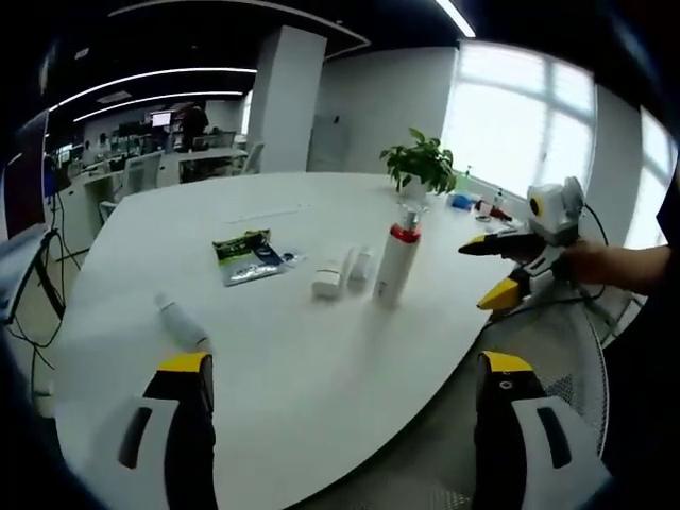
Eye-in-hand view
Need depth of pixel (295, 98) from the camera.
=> It's 248 cm away.
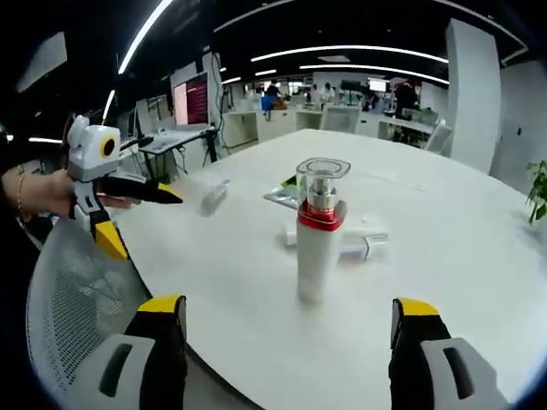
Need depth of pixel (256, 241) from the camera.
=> It's 33 cm away.
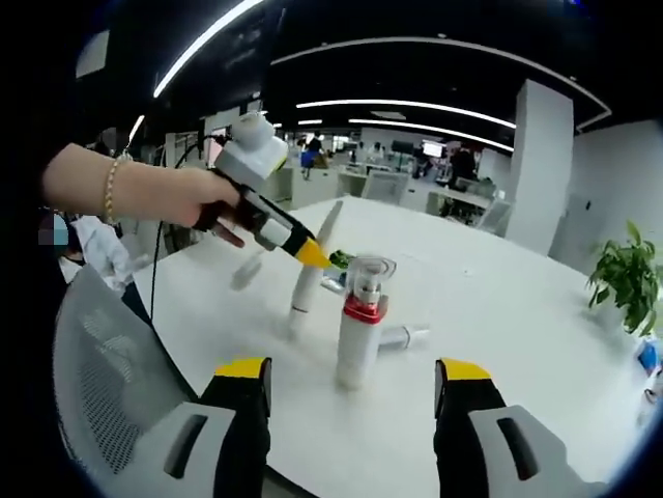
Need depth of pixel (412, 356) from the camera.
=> It's 30 cm away.
